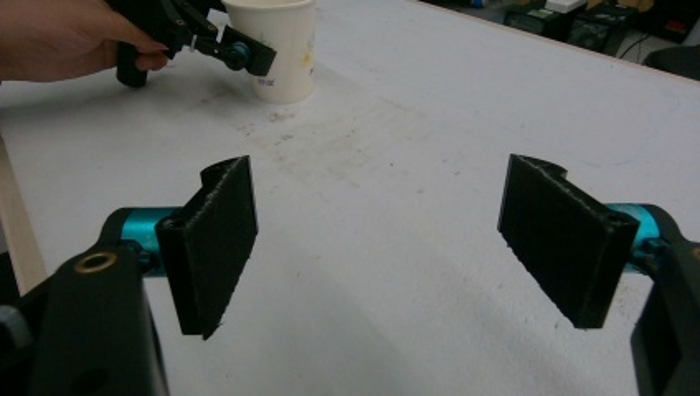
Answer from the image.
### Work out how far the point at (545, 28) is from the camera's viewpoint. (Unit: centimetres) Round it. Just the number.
137

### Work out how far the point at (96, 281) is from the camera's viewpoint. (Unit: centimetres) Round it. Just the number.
6

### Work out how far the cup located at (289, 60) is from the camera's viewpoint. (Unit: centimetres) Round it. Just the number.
28

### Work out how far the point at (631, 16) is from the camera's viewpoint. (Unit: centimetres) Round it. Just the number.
144

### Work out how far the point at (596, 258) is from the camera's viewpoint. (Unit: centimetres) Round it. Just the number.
7

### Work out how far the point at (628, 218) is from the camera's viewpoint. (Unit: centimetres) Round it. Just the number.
7

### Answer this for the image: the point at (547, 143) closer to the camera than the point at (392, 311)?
No

